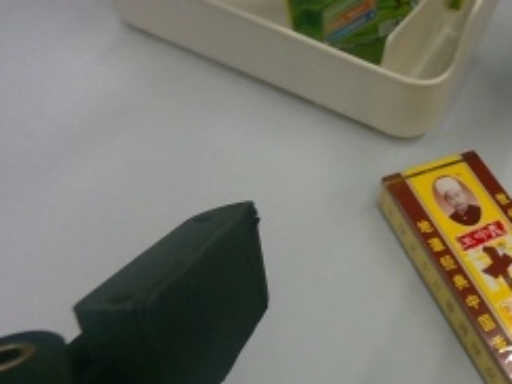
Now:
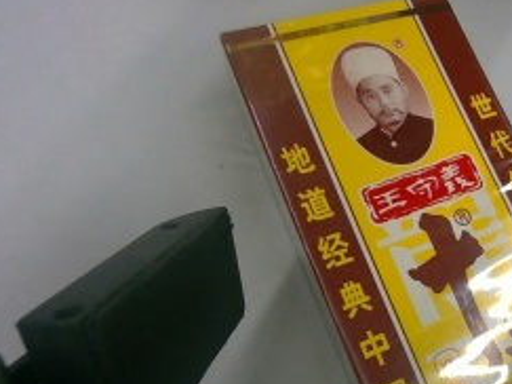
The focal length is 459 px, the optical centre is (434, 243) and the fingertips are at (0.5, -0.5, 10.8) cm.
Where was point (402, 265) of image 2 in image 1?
[478, 267]
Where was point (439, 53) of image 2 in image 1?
[477, 177]
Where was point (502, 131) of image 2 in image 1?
out of view
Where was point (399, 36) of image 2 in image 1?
[458, 171]
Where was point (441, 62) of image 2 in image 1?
[479, 181]
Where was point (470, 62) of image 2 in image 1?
[492, 179]
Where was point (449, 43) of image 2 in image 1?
[481, 172]
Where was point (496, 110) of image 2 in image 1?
[508, 200]
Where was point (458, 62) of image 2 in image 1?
[487, 180]
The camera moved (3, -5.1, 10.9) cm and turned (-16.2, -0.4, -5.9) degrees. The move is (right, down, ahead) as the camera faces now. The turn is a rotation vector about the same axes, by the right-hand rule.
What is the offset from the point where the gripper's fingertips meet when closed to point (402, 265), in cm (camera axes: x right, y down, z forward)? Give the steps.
Same point in image 1: (478, 267)
Lens distortion: small
Without the rotation = (478, 267) rotated by (16.2, 0.4, 5.9) degrees = (486, 140)
Parallax in y = 140 - 265 = -125 px
Pixels from centre = 140 - 243 = -103 px
Depth = (focal length * move down - pixels from centre * move ahead) / parallax = (459 * (-5.1) - (-103) * 10.9) / (-125) = (-2340.9 - (-1122.7)) / (-125) = -1218.2 / (-125) = 9.7 cm
Right of the camera = (x - centre x) * depth / focal length = (402 - 434) * 9.7 / 459 = -0.7 cm
Down from the camera = (y - centre y) * depth / focal length = (265 - 243) * 9.7 / 459 = 0.5 cm
Offset = (right, down, depth) - fingertips = (-0.7, 0.5, 9.7) - (0.5, -0.5, 10.8) = (-1.2, 1.0, -1.1) cm
Would closing now pinch that exact spot? yes
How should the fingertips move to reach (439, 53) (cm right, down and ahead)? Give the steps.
Same point in image 1: (477, 177)
Lens distortion: small
Without the rotation = (477, 177) rotated by (16.2, 0.4, 5.9) degrees = (498, 41)
Parallax in x = 498 - 439 = 59 px
Pixels from centre = 498 - 434 = 64 px
Depth = (focal length * move right - pixels from centre * move ahead) / parallax = (459 * 3 - 64 * 10.9) / 59 = (1377 - 697.6) / 59 = 679.4 / 59 = 11.5 cm
Right of the camera = (x - centre x) * depth / focal length = (439 - 434) * 11.5 / 459 = 0.1 cm
Down from the camera = (y - centre y) * depth / focal length = (53 - 243) * 11.5 / 459 = -4.8 cm
Offset = (right, down, depth) - fingertips = (0.1, -4.8, 11.5) - (0.5, -0.5, 10.8) = (-0.4, -4.3, 0.7) cm
Would closing now pinch that exact spot? no
